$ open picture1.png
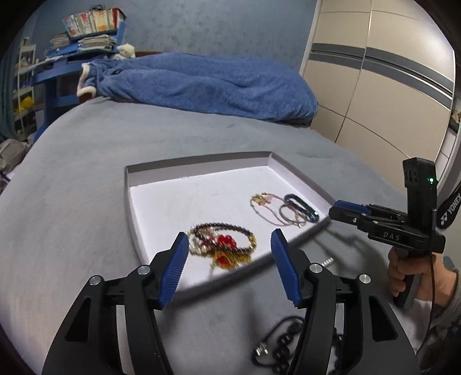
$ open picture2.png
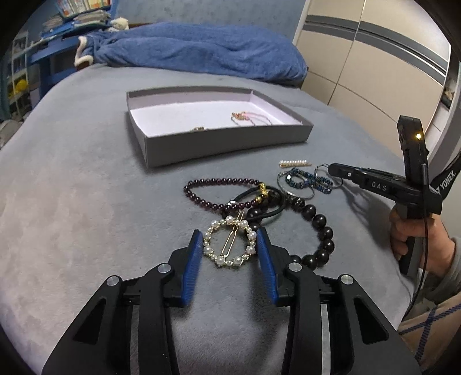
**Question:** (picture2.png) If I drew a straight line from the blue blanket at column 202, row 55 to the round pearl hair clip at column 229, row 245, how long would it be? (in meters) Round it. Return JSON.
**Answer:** {"result_m": 1.00}

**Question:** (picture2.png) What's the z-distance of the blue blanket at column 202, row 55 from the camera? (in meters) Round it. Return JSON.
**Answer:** {"result_m": 0.74}

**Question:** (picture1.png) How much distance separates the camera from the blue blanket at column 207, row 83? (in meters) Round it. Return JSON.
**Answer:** {"result_m": 0.80}

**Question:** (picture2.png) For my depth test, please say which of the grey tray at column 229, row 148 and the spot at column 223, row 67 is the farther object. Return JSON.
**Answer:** {"result": "spot at column 223, row 67"}

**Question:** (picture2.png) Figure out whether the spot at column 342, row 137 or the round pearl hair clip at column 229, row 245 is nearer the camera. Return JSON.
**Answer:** {"result": "round pearl hair clip at column 229, row 245"}

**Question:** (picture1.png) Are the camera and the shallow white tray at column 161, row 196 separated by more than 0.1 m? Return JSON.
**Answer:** {"result": true}

